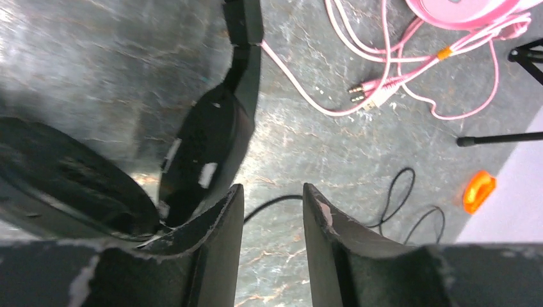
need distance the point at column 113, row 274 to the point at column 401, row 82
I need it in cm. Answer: around 29.9 cm
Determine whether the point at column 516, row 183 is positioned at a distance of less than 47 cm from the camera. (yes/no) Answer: no
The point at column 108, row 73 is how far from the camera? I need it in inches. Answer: around 6.4 in
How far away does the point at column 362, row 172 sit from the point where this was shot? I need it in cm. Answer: around 35.4 cm
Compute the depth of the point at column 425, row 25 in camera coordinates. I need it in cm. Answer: around 31.0 cm
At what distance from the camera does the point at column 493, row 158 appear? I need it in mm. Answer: around 637 mm
